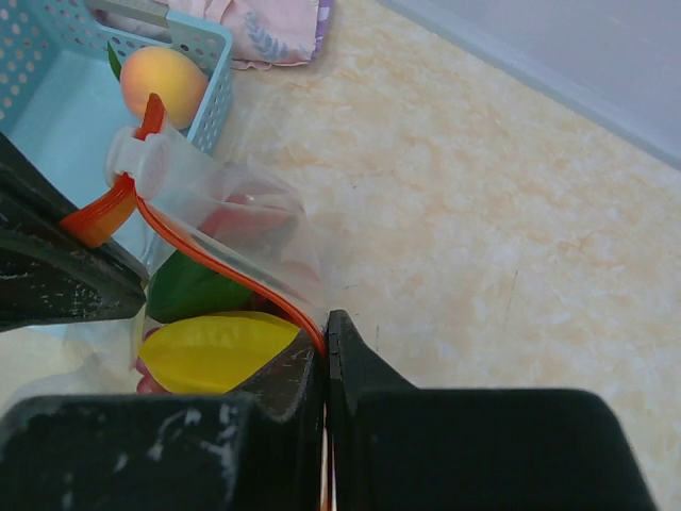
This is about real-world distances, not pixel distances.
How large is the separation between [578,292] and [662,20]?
28.8cm

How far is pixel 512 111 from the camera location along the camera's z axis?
1.639 ft

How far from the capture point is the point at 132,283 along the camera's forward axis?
117 millimetres

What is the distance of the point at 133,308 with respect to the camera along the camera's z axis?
0.400ft

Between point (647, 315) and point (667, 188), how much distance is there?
0.550 ft

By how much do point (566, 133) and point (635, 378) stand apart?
286 mm

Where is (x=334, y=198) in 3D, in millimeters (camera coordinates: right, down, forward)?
(-6, -63, 434)

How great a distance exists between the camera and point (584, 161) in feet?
1.612

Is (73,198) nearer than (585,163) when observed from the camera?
Yes

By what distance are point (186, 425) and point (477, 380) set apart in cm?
40.4

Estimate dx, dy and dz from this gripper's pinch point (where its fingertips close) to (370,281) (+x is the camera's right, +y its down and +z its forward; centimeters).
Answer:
(3.4, 0.2, 26.3)

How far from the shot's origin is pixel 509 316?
1.377 ft

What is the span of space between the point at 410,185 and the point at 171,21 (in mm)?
277

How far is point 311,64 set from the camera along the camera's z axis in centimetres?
48.2

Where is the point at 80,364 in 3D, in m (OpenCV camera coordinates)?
(-0.224, 0.091, 0.356)

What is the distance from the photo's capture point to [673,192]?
0.495m

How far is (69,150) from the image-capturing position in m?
0.410

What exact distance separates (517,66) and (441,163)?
19.4cm

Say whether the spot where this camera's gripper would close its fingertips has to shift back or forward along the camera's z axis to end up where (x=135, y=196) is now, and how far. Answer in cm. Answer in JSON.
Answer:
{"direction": "back", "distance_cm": 5.4}

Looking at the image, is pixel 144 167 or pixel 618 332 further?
pixel 618 332

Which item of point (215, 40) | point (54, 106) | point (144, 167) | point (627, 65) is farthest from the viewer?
point (627, 65)

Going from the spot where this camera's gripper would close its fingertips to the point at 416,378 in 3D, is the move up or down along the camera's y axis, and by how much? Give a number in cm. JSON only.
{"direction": "down", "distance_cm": 9.2}

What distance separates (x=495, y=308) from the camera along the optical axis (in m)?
0.421

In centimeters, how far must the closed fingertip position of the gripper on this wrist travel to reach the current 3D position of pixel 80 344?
31.2

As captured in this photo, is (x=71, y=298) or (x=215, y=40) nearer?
(x=71, y=298)

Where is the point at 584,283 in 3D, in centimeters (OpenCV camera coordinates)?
(26.1, 2.6, 44.2)

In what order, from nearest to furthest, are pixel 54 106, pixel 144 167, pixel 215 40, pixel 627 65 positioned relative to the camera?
1. pixel 144 167
2. pixel 215 40
3. pixel 54 106
4. pixel 627 65
